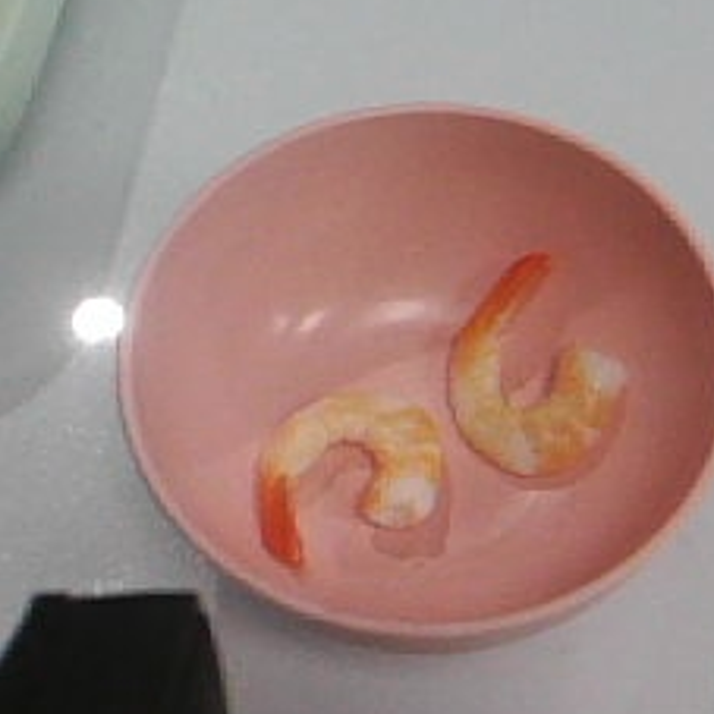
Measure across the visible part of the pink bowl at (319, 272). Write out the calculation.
True size ≈ 12.5 cm
Opposite edges: (227, 569), (626, 171)
Size in pixels = √((626 − 227)² + (569 − 171)²) = 564 px
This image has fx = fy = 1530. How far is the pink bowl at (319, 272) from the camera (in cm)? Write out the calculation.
Distance from the camera = focal length × true size / size in pixels = 1530 × 12.5 / 564 = 33.9 cm
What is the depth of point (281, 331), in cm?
37.0
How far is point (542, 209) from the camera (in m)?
0.368
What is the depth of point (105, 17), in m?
0.452
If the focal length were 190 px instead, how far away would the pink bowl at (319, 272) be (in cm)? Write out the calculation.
Distance from the camera = focal length × true size / size in pixels = 190 × 12.5 / 564 = 4.2 cm
